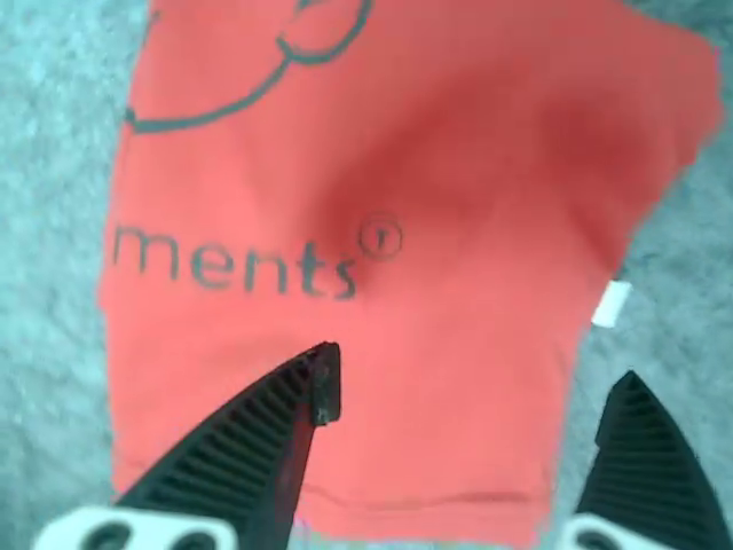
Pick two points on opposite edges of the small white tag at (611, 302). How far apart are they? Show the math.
Actual span ≈ 1.6 cm
Endpoints: (600, 327), (621, 281)
Apparent span = √((621 − 600)² + (327 − 281)²) = 51 px
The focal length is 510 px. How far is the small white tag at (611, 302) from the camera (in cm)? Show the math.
Distance = focal length × actual span / apparent span = 510 × 1.6 / 51 = 16.0 cm
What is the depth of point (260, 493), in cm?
8.5
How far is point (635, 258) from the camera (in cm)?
15.7
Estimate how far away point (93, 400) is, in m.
0.193
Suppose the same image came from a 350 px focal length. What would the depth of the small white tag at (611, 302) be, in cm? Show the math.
Distance = focal length × actual span / apparent span = 350 × 1.6 / 51 = 11.0 cm
